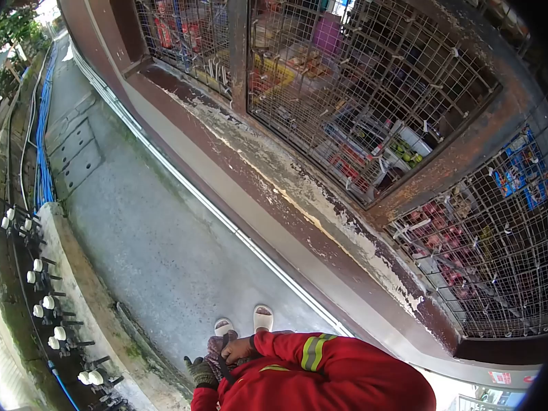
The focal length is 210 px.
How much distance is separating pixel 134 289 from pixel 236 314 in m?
0.800

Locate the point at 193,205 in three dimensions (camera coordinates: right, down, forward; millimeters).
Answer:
(-558, -1, 1392)

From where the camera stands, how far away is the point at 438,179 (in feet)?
0.745

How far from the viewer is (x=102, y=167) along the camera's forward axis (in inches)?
61.44

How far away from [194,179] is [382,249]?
128.5cm

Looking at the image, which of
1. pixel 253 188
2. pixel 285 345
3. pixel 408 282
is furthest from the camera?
pixel 253 188

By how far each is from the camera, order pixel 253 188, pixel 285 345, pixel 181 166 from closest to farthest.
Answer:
pixel 285 345, pixel 253 188, pixel 181 166

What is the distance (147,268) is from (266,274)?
2.914ft

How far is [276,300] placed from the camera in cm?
128.0

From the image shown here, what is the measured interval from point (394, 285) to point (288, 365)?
1.023 ft

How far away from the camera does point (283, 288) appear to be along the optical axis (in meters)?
1.249

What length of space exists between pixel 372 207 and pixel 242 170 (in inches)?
12.56

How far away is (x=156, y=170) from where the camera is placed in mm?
1484

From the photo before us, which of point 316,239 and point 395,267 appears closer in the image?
point 395,267

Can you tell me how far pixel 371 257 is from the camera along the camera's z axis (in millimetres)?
408

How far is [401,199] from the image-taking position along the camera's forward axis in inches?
12.15

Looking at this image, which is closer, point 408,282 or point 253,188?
point 408,282

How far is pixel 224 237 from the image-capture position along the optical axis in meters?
1.341

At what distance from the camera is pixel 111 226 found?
137.1 centimetres

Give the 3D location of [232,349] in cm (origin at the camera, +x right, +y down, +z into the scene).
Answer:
(-11.7, 42.4, 50.8)

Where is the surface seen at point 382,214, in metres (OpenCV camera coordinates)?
(0.211, 0.017, 0.371)

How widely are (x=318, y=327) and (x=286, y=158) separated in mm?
1194
